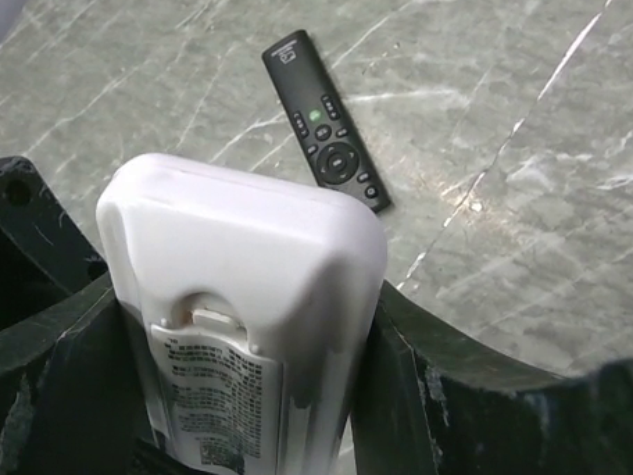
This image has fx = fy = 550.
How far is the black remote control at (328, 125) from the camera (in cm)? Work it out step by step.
Real span ≈ 3.8 cm
Endpoints: (298, 140), (348, 116)
Span in pixels = √((348 − 298)² + (140 − 116)²) = 55 px
Distance from the camera = focal length × real span ÷ span in pixels = 550 × 3.8 ÷ 55 = 38.0 cm
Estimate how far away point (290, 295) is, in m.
0.090
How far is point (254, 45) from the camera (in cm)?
43.9
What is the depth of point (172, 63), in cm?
47.4
